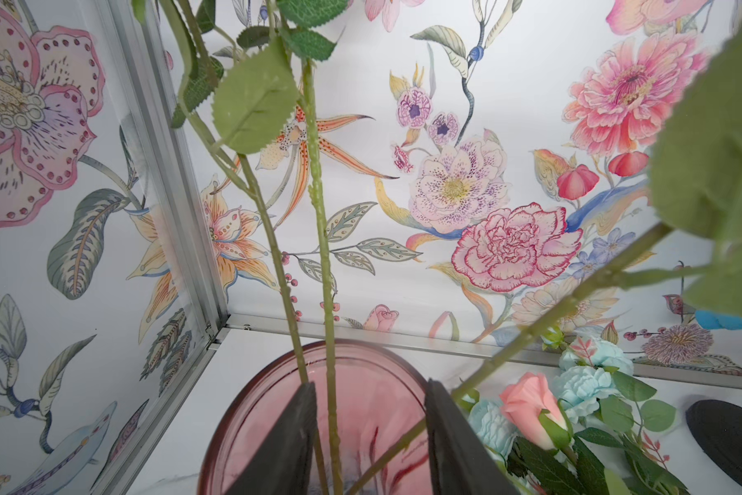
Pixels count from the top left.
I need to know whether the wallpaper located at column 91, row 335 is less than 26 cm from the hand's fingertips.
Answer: Nope
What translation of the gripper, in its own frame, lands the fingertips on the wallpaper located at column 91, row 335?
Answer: Left by 28.7 cm / down by 12.1 cm / forward by 15.0 cm
